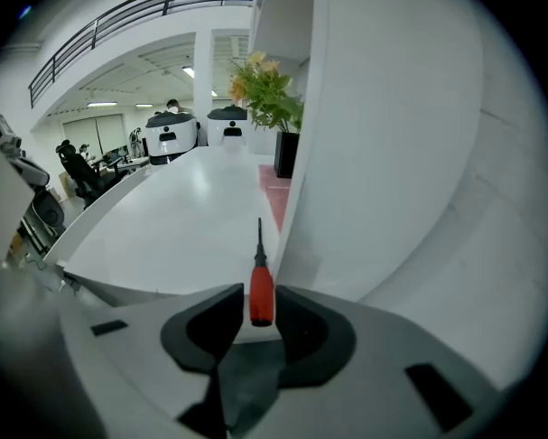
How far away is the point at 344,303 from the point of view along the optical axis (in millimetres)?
72

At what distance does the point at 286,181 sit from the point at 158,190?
0.356 m

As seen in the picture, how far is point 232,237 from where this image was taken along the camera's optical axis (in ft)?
0.651

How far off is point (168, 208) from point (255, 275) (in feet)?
0.789

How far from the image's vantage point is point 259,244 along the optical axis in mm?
190

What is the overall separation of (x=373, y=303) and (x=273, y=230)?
0.286 metres

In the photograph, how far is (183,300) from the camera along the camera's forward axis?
0.218ft

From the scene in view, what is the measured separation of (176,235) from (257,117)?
0.322 metres

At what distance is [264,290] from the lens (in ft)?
0.394

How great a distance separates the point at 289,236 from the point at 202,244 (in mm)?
139

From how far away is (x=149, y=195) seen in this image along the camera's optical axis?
0.270 metres

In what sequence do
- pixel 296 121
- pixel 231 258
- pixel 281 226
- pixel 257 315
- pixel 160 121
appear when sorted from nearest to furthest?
pixel 257 315 → pixel 231 258 → pixel 281 226 → pixel 296 121 → pixel 160 121

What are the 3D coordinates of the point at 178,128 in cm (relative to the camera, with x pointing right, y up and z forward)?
(-91.7, 90.5, 101.2)

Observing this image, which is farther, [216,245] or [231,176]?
[231,176]

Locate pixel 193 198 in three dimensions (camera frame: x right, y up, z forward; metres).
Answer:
(-0.180, 0.049, 0.276)

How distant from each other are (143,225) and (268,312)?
260 mm

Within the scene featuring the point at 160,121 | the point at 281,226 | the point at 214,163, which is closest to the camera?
the point at 281,226

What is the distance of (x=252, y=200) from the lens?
0.290 m

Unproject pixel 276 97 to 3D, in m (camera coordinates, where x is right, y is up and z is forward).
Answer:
(0.009, 0.217, 0.197)

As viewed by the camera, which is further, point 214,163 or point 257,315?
point 214,163

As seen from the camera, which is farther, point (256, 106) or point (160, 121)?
point (160, 121)

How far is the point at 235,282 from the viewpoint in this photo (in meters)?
0.143

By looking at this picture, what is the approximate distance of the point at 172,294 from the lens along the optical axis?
0.384 feet
